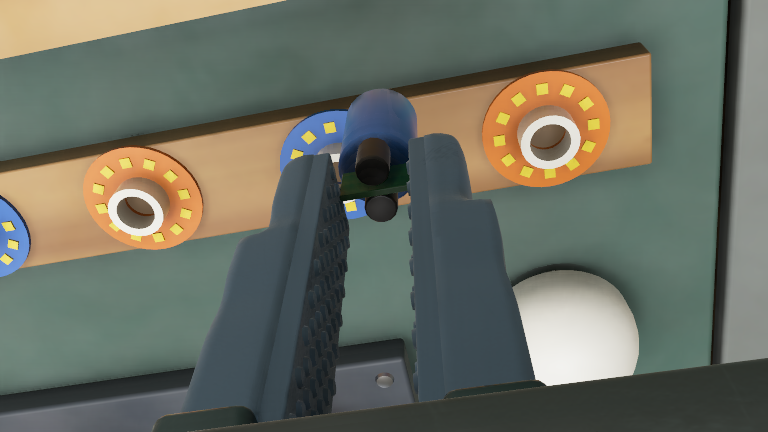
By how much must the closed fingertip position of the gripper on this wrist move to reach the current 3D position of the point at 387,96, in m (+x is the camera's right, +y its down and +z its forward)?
(0.002, -0.022, 0.018)

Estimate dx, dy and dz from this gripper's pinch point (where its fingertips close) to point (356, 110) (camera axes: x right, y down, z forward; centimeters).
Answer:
(-0.5, -1.8, 1.5)

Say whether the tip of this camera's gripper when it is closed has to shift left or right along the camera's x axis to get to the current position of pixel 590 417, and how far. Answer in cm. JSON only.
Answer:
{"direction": "right", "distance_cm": 1.9}

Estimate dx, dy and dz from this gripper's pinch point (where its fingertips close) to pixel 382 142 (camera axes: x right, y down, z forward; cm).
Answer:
(0.1, -0.9, -0.1)

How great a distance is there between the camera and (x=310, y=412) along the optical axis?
0.10 m

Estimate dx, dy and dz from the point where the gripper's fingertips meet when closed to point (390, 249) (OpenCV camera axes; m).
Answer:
(0.004, 0.020, 0.124)

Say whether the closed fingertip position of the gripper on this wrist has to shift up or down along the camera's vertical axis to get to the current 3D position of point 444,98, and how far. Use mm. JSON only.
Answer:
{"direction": "up", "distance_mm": 32}

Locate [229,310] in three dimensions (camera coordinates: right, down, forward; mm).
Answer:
(-23, 14, 106)

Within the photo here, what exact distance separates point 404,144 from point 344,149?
0.01 meters

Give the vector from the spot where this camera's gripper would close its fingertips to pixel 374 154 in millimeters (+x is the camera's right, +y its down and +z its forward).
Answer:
(-1, -6, -7)

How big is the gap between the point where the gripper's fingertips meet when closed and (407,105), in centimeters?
2.9

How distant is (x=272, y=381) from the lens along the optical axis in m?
0.09

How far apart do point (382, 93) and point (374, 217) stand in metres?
0.04

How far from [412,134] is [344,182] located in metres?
0.02

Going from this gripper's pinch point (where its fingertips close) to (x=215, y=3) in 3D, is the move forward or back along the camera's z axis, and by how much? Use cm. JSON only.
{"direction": "forward", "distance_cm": 5.5}

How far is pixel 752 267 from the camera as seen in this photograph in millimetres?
278

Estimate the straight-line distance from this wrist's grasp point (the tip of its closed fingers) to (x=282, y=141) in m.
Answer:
0.10

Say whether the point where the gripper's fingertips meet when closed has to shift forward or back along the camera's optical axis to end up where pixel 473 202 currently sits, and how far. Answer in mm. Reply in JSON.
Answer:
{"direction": "back", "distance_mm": 34}

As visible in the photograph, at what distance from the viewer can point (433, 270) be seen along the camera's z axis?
4.16 inches

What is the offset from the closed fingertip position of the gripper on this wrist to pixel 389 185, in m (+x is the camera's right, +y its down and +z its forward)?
(0.002, 0.000, -0.004)
